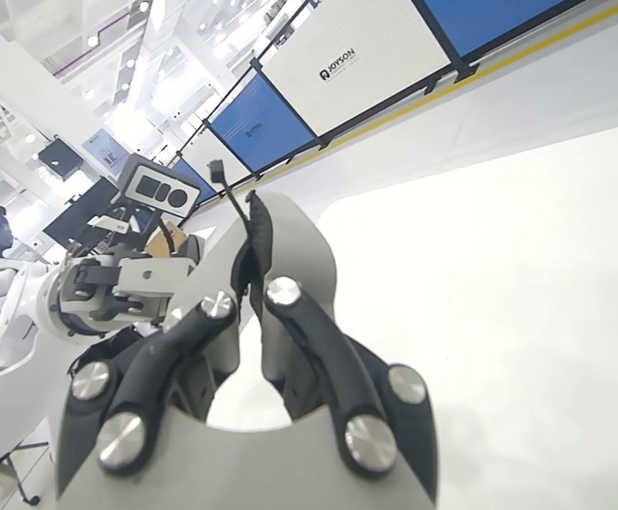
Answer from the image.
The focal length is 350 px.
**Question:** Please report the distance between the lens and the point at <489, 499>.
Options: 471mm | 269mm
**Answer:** 269mm

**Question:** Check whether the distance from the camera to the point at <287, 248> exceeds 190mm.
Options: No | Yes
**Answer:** No

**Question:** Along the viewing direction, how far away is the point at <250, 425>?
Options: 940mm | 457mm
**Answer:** 457mm

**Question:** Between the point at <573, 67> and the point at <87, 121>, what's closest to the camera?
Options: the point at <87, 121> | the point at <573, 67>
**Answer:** the point at <573, 67>

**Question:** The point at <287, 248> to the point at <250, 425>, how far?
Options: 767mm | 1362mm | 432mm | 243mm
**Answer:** 432mm

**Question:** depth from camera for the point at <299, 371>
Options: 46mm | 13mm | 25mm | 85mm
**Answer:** 85mm

